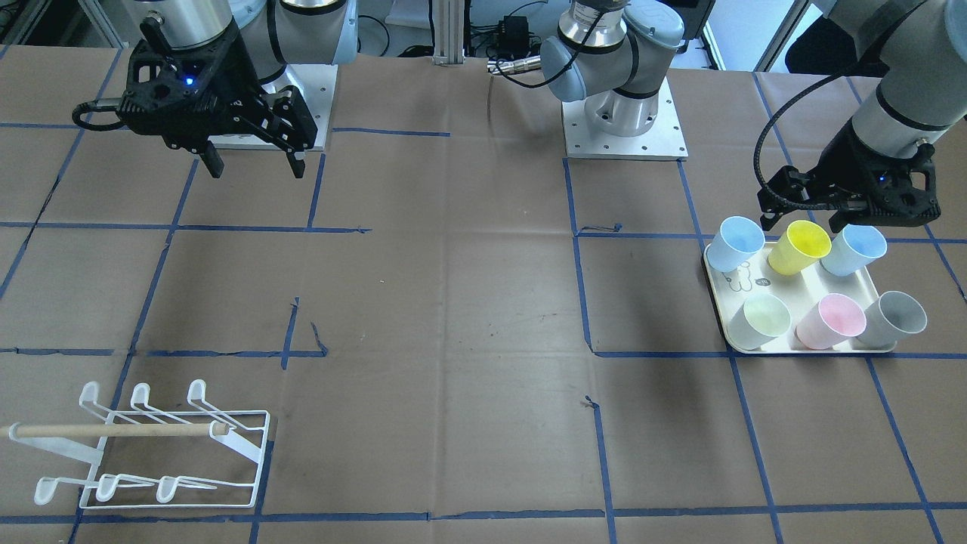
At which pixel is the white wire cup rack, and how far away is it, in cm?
(216, 472), 74.8 cm
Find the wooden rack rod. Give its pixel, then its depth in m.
(208, 428), 0.605 m
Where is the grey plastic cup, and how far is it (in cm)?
(897, 313), 87.8 cm
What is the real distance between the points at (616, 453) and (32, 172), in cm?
116.6
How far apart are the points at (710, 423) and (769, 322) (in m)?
0.196
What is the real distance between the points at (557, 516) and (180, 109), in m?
0.667
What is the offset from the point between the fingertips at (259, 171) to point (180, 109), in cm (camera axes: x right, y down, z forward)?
1.3, -1.4, -17.5
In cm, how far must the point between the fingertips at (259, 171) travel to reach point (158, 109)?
17.7
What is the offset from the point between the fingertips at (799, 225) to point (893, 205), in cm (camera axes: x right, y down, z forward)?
-1.8, -0.1, -18.2
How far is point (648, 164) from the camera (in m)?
1.082
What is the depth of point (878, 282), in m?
0.956
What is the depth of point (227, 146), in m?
1.044
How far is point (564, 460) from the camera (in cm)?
77.8
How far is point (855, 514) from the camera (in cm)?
76.6
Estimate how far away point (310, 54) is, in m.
0.945
